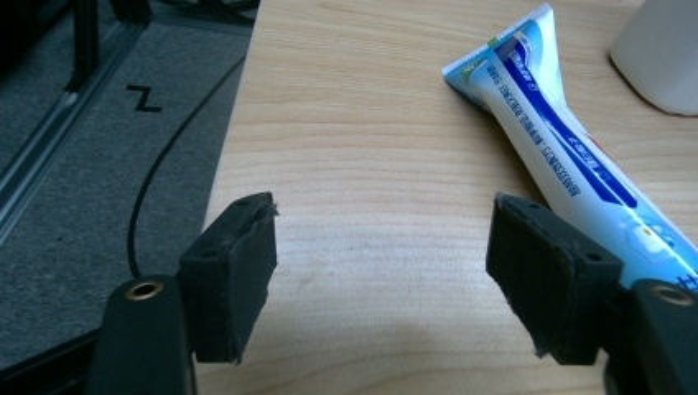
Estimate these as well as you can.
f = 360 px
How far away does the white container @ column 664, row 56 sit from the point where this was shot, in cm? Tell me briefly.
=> The white container @ column 664, row 56 is at a depth of 19.8 centimetres.
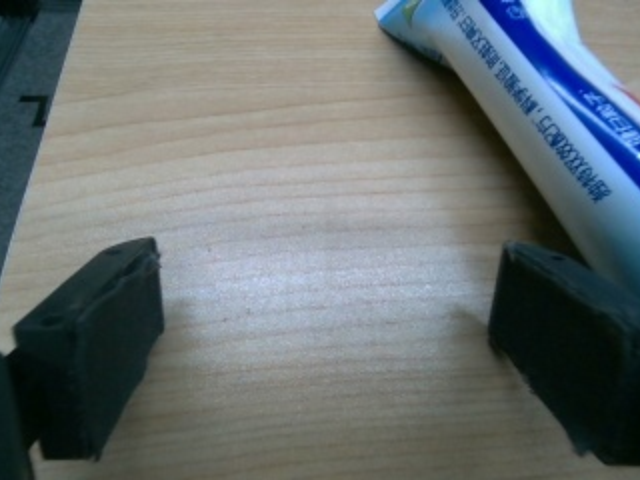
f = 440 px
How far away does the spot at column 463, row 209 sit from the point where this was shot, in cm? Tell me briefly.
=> The spot at column 463, row 209 is at a depth of 12.2 centimetres.
